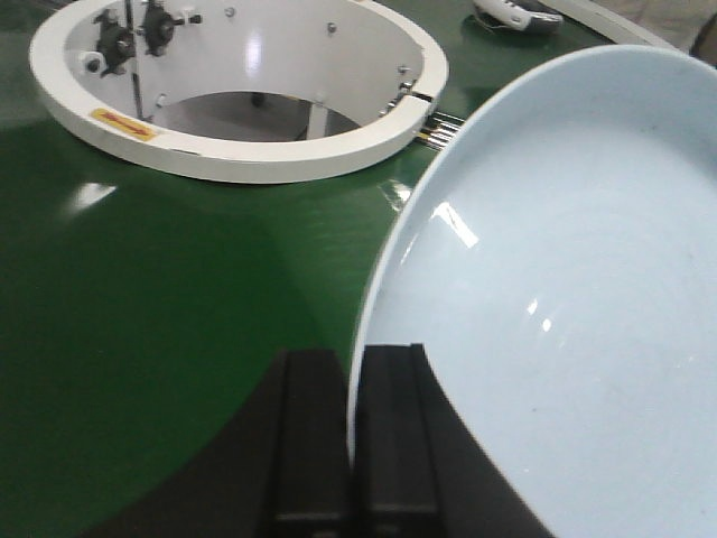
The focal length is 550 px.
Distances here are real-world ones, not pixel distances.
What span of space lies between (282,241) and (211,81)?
25.85 inches

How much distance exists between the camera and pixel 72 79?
2.230 ft

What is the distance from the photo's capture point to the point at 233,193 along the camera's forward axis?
62.8 cm

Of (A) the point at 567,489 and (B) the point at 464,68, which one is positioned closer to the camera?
(A) the point at 567,489

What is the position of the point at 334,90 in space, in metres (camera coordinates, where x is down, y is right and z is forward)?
(-0.321, -0.025, 1.147)

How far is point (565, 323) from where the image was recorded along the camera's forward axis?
161 mm

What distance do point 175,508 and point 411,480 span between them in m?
0.03

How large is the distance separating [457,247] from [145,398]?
0.36 m

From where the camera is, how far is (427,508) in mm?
75

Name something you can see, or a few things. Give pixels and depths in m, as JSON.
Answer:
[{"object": "blue plate", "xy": [561, 281], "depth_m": 0.162}]

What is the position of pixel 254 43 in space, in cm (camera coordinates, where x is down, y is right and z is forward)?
(-40.2, -18.2, 110.3)

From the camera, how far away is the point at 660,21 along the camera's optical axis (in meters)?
1.21

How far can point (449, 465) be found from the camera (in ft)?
0.27

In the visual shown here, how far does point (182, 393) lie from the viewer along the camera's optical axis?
0.44 meters

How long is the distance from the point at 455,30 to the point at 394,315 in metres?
1.09

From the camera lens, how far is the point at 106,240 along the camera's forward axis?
547 mm

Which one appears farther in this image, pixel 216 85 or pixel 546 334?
pixel 216 85
